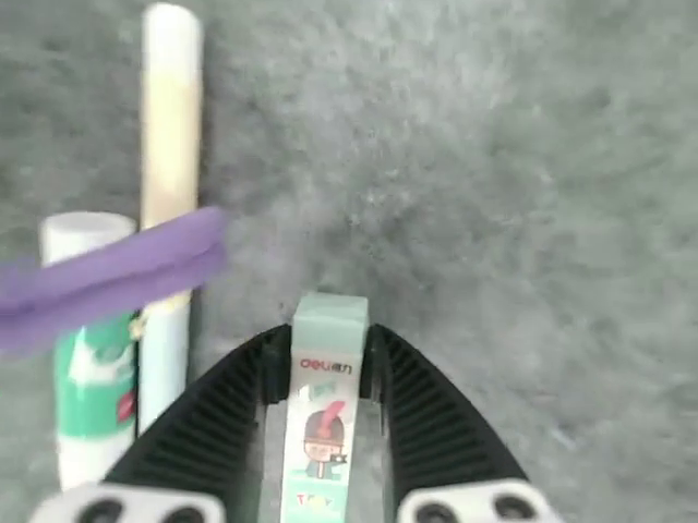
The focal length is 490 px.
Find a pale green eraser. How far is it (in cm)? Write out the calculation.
Location: (331, 321)
Edge pixels: (292, 320), (367, 327)
Apparent size = sqrt((367 - 292)^2 + (327 - 320)^2) = 75 px
Real size ≈ 1.8 cm
Distance from the camera = focal length * real size / apparent size = 490 * 1.8 / 75 = 11.8 cm
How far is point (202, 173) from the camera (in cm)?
13.0
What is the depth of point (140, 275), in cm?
12.8
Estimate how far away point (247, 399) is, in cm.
10.2
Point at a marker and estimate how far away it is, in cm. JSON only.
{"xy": [172, 33], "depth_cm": 11.5}
